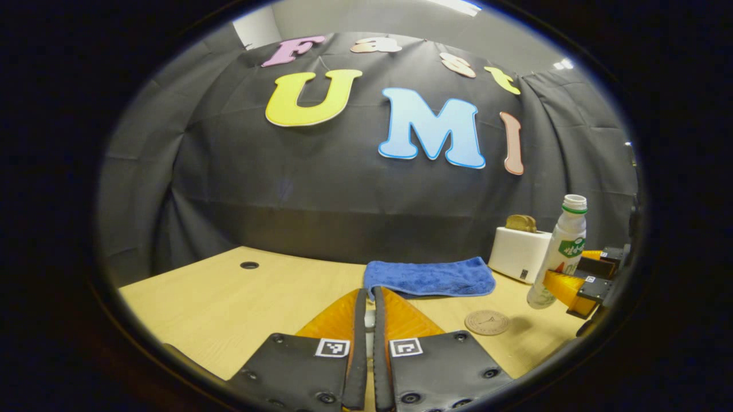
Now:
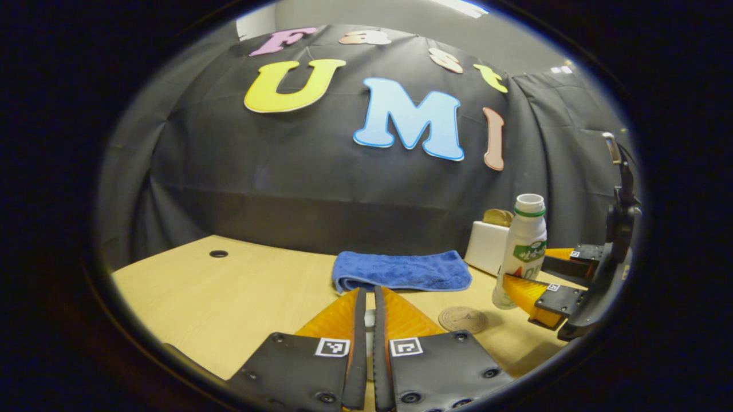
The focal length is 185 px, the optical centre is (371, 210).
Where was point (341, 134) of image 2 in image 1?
[365, 146]
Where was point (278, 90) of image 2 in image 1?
[299, 103]
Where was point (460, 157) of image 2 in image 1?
[482, 164]
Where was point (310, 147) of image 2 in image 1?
[336, 161]
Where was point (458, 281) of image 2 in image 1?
[483, 286]
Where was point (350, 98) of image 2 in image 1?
[371, 109]
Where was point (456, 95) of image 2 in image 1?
[472, 101]
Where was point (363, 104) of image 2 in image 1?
[385, 115]
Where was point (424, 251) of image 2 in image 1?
[449, 258]
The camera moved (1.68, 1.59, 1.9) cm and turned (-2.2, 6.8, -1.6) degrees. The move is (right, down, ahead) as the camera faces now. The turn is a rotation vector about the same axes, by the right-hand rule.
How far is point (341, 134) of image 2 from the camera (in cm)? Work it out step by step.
Same point in image 1: (365, 146)
Lens distortion: too large to triangulate
Estimated depth ≈ 53.0 cm
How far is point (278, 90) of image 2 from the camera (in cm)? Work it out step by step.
Same point in image 1: (299, 103)
Lens distortion: too large to triangulate
Estimated depth ≈ 46.6 cm
